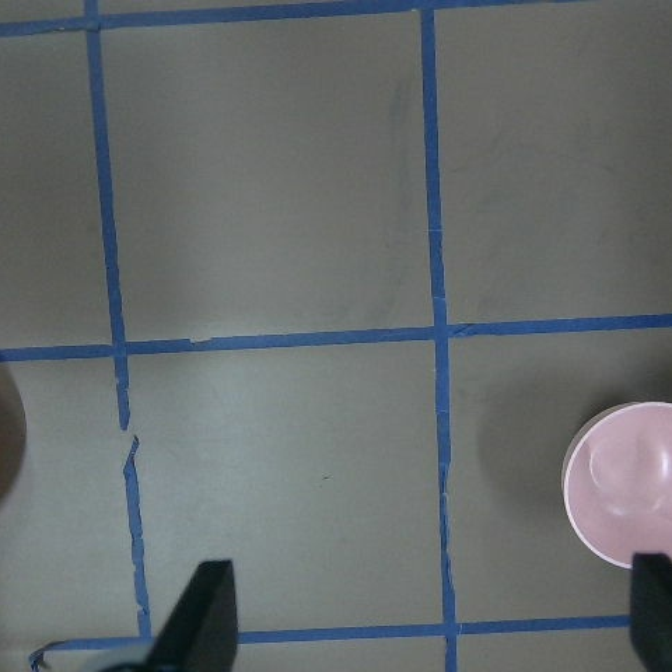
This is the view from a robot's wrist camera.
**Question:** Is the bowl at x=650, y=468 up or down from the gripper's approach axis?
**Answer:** For pointing at the bowl at x=650, y=468, the required vertical shift in the gripper frame is down.

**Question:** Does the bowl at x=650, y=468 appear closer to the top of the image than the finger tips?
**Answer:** Yes.

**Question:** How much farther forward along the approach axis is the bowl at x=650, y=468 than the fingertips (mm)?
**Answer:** Projected onto the approach axis, the distance from the fingertips to the bowl at x=650, y=468 comes to 329 mm.

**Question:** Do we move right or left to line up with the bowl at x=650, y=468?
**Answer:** The bowl at x=650, y=468 lies to the gripper's right.

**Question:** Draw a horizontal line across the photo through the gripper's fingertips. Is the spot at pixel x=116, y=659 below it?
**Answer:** Yes.

